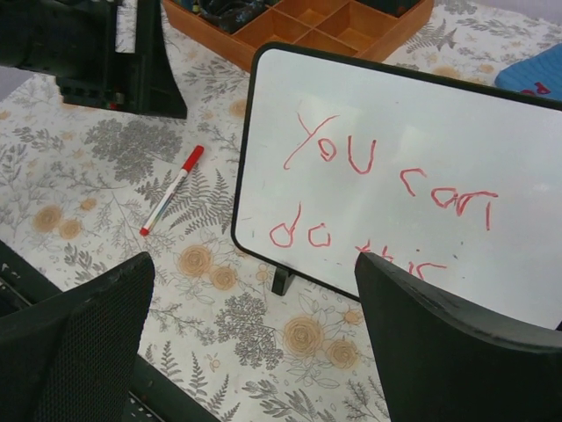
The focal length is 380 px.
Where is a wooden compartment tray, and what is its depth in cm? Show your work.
Position in the image: (341, 26)
Edge pixels: (188, 36), (411, 36)
Apparent span = 411 - 188 = 223 px
Physical span ≈ 35.3 cm
Depth = focal length · physical span / apparent span = 380 · 35.3 / 223 = 60.2 cm
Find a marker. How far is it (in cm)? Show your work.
Position in the image: (157, 213)
Edge pixels: (142, 236), (201, 146)
Apparent span = √((201 - 142)² + (236 - 146)²) = 108 px
Physical span ≈ 14.2 cm
Depth = focal length · physical span / apparent span = 380 · 14.2 / 108 = 50.0 cm
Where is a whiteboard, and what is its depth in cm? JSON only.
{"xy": [483, 197], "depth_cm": 28.1}
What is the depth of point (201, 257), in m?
0.438
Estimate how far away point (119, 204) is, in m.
0.489
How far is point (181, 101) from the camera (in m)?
0.384
